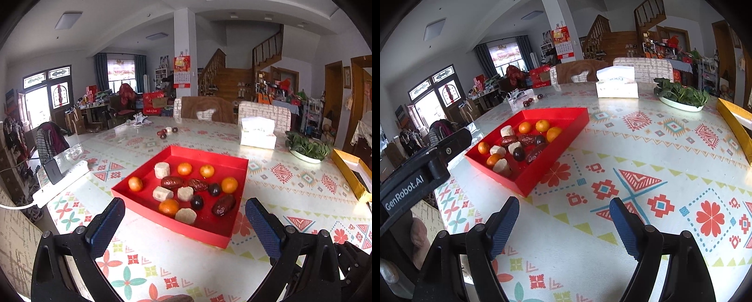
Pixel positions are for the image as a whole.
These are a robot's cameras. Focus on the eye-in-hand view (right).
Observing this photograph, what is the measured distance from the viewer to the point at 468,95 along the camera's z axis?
12.401 ft

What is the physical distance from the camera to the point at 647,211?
140 mm

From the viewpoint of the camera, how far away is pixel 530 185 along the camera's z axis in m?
0.207

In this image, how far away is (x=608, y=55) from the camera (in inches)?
112.79

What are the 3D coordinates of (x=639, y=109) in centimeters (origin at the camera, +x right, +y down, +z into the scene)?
(20.6, -13.9, 33.2)

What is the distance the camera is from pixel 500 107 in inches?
30.11

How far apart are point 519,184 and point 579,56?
290.3cm

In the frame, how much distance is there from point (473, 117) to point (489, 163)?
4485 mm

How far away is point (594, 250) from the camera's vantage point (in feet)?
0.415

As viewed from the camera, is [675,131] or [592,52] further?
[592,52]

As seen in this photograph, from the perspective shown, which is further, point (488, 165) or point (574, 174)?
point (488, 165)

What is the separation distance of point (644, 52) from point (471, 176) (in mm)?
2873

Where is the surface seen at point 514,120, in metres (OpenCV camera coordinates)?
(-0.156, -0.127, 0.418)

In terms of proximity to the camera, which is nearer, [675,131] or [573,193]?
[573,193]

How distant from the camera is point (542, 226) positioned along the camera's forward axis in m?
0.163

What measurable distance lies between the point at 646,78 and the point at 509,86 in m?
3.468

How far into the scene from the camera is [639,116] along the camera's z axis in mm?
305
